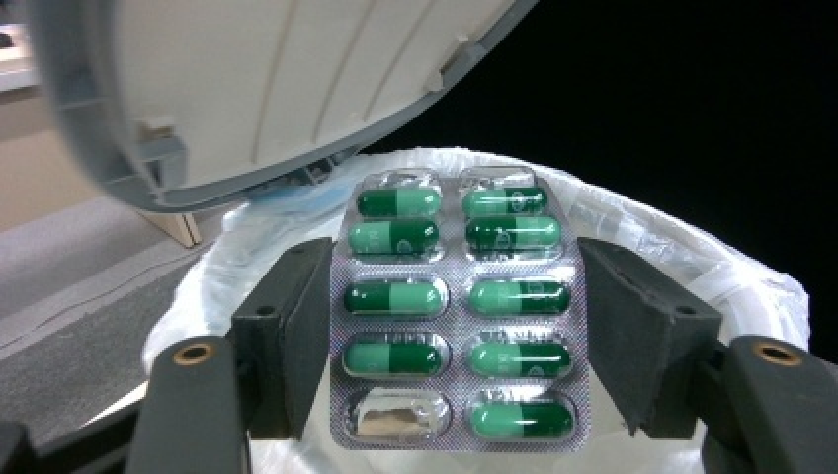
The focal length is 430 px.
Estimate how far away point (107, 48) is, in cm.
8.6
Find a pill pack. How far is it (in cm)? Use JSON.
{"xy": [457, 342], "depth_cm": 9.0}
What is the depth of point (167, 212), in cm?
16.7
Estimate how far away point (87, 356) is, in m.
1.219
